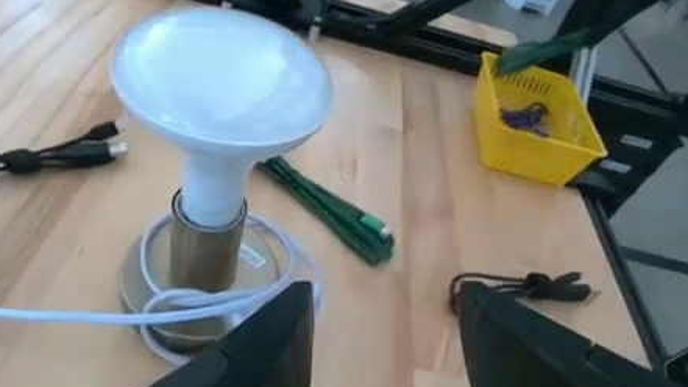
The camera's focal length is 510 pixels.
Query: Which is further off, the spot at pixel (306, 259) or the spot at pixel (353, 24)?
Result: The spot at pixel (353, 24) is the farther one.
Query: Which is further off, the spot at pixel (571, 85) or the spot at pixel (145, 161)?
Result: The spot at pixel (571, 85) is the farther one.
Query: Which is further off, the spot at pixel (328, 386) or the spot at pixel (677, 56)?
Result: The spot at pixel (677, 56) is the farther one.
